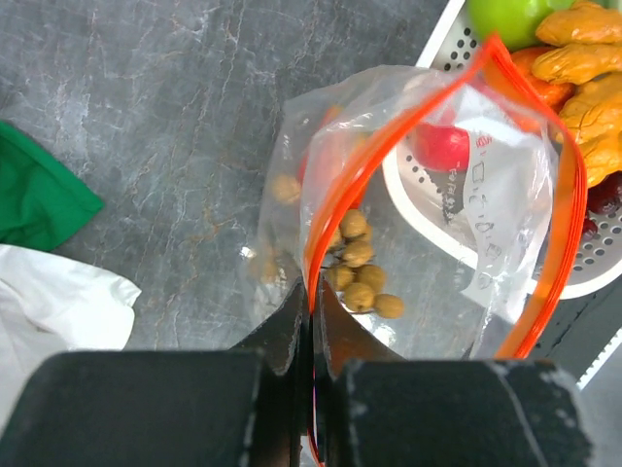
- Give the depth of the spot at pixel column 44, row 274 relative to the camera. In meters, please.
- 0.340 m
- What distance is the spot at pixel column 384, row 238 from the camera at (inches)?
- 15.2 in
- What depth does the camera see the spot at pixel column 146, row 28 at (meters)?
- 0.333 m
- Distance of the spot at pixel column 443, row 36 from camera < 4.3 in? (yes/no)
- No
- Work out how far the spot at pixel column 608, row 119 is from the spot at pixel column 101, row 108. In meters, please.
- 0.412 m
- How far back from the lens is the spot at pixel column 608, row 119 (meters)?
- 0.269 m
